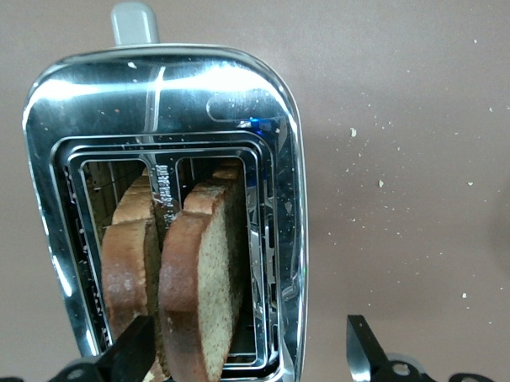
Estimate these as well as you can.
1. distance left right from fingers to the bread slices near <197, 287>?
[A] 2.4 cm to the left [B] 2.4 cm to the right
A
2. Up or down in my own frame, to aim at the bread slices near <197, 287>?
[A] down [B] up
B
